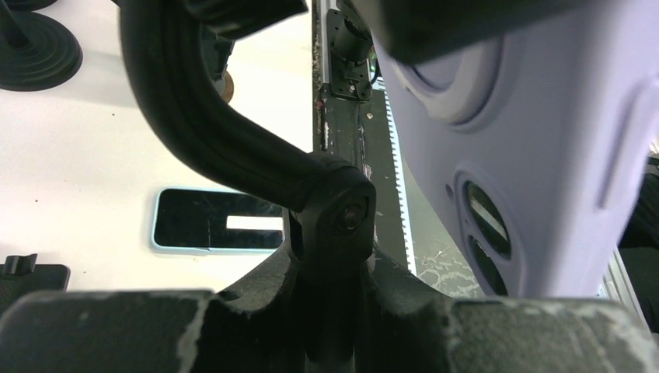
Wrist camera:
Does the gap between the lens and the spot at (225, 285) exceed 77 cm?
no
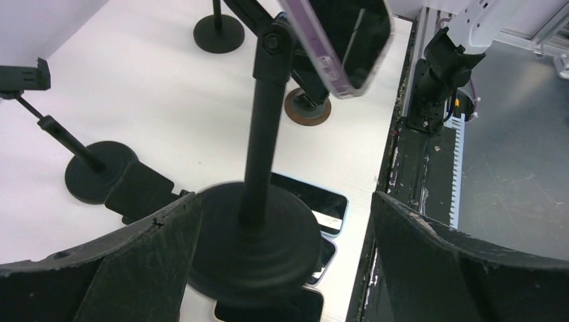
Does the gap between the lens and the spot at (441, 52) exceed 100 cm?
no
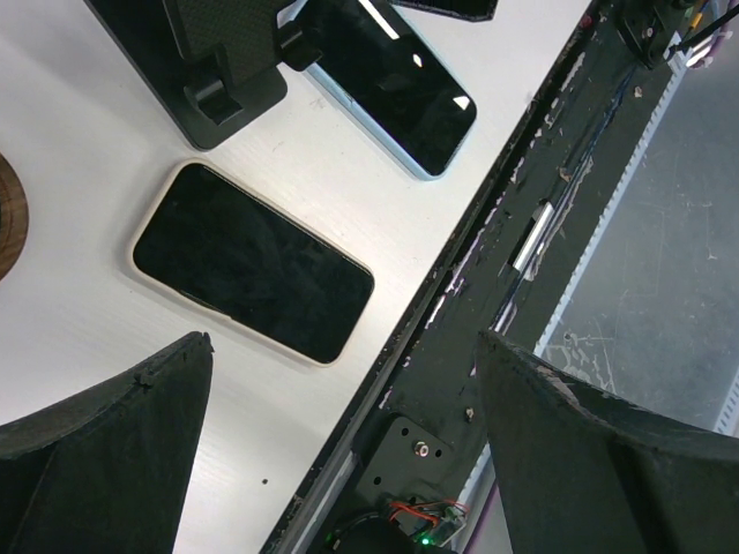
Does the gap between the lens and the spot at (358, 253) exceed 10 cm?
yes
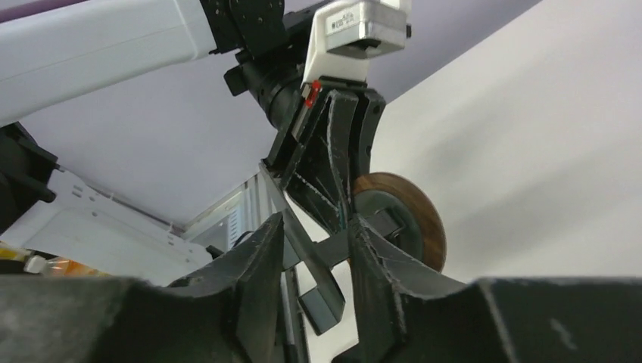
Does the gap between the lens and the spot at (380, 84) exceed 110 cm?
no
